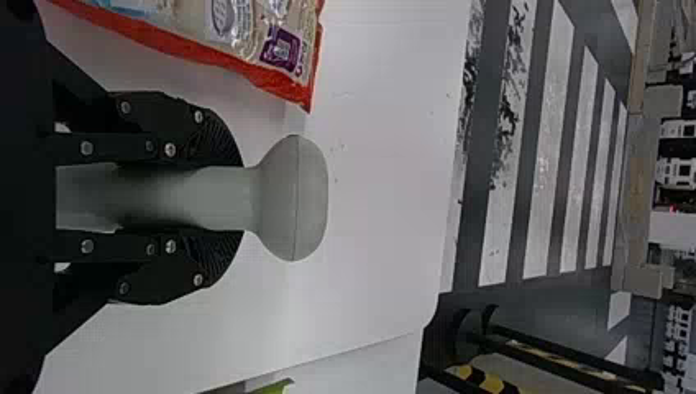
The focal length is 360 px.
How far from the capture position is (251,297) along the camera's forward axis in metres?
0.301

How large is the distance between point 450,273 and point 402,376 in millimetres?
1547

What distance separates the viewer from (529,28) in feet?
8.158

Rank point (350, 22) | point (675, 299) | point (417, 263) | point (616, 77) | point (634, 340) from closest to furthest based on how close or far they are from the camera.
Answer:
point (350, 22)
point (417, 263)
point (616, 77)
point (634, 340)
point (675, 299)

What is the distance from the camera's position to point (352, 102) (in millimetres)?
364

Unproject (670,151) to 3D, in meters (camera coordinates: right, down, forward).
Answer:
(6.187, -0.852, 6.903)

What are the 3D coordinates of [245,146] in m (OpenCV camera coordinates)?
(-0.087, -0.039, 0.287)

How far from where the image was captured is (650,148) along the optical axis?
598.2cm

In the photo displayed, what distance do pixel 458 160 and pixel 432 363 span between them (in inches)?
44.05

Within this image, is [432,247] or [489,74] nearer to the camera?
[432,247]

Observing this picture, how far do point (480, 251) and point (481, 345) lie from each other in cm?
54.2

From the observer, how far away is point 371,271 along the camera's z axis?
0.403 metres

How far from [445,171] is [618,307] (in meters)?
6.907

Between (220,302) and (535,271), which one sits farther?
(535,271)

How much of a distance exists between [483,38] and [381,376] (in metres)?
2.066

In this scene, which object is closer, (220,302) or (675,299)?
(220,302)

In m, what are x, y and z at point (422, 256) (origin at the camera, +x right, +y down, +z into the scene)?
(0.091, 0.081, 0.471)

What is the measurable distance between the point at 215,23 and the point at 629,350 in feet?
30.025

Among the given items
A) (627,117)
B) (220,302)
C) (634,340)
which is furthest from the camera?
(634,340)

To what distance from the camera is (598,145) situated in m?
4.054

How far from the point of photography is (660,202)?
737.1cm

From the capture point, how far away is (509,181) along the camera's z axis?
2442 millimetres

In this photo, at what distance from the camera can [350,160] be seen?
368mm
